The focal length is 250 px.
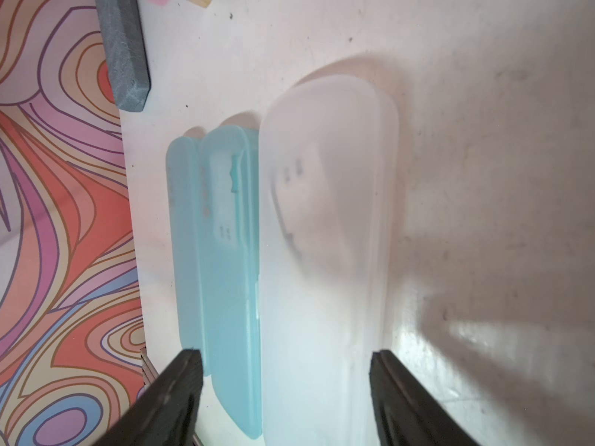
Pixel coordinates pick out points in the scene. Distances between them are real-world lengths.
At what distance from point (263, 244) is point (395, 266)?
0.084 m

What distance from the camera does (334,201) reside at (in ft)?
0.415

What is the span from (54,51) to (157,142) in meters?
0.350

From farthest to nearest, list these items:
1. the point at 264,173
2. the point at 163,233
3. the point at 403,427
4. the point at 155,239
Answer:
the point at 155,239
the point at 163,233
the point at 264,173
the point at 403,427

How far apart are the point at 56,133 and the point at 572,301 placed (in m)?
0.670

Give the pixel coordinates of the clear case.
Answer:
(323,251)

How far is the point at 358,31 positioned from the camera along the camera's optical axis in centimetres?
11.2

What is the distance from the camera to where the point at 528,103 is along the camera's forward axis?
77 mm

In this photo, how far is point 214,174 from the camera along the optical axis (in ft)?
0.619

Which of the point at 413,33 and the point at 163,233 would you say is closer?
the point at 413,33

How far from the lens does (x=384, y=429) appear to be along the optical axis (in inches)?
3.09

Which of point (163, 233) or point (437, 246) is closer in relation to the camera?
point (437, 246)

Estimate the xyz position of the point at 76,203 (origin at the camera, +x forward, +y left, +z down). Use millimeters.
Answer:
(470, 427, -36)

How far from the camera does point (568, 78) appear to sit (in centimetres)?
7.1

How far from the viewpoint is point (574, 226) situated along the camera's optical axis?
0.074 meters

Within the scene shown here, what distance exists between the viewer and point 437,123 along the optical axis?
0.094 meters

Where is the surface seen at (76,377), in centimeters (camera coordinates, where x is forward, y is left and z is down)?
(47.1, 42.9, 27.9)

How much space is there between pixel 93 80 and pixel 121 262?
0.347m
